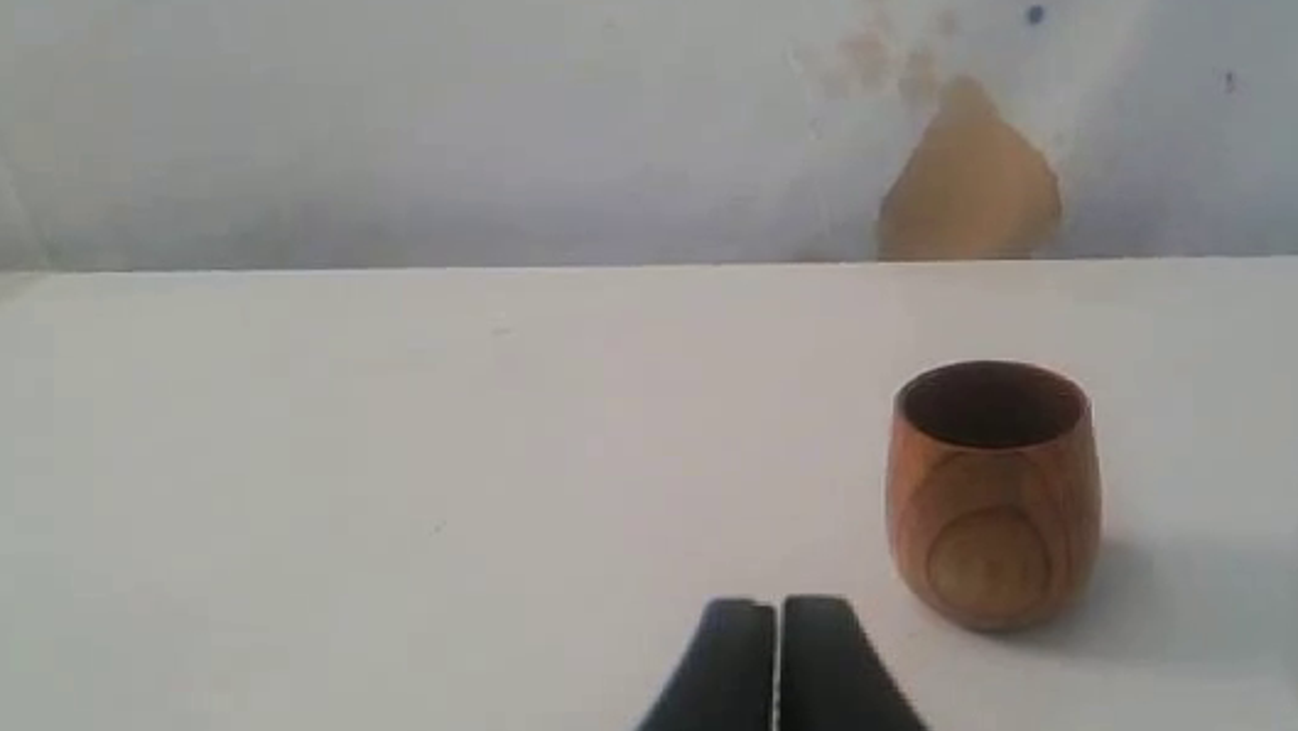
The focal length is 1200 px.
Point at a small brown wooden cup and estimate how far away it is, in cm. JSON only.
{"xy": [992, 472], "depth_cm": 39.4}
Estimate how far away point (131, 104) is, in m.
0.831
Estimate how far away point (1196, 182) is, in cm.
77.0
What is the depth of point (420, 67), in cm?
79.7
